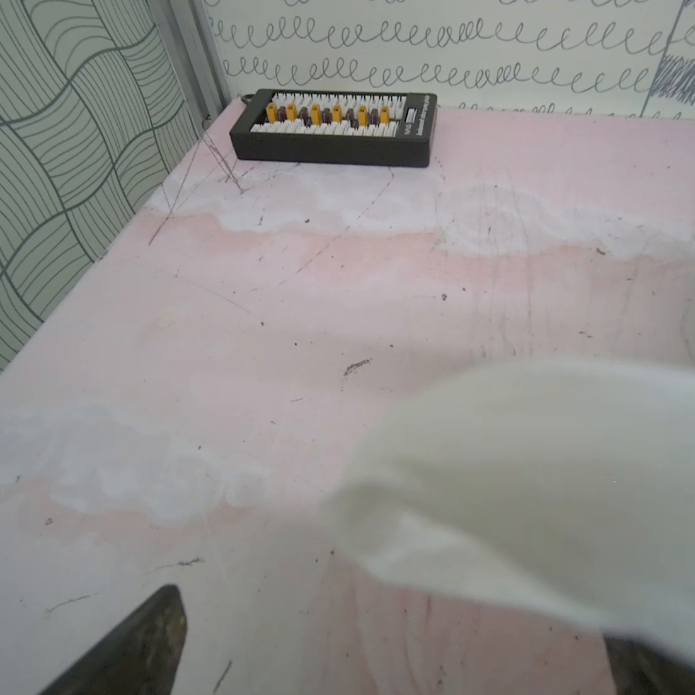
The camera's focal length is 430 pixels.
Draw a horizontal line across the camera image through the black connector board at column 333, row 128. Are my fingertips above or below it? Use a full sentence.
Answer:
The fingertips appear below the black connector board at column 333, row 128 in the camera image.
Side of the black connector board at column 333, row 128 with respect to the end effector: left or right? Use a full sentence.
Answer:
To center on the black connector board at column 333, row 128, the arm must translate left.
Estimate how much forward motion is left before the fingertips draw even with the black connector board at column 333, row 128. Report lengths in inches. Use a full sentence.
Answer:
To be level with the black connector board at column 333, row 128, the gripper must still advance 10.9 in.
